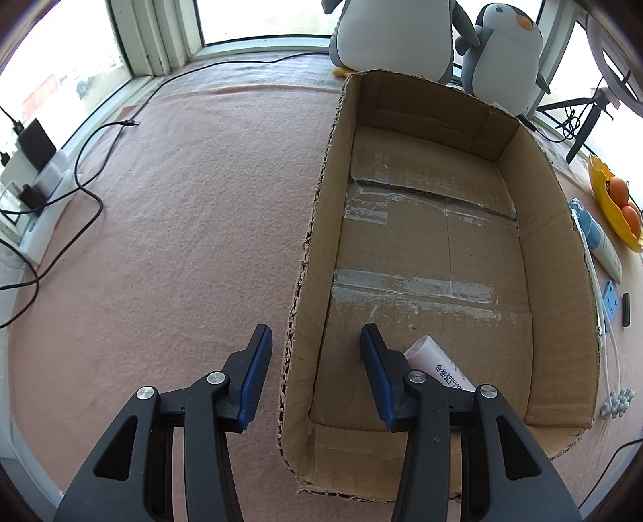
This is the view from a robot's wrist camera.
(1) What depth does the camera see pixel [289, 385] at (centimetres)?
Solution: 6.7 centimetres
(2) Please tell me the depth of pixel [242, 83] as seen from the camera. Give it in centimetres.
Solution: 25.8 centimetres
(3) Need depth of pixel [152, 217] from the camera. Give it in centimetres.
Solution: 16.6 centimetres
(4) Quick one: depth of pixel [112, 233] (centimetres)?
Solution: 16.0 centimetres
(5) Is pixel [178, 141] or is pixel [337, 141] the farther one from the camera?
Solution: pixel [178, 141]
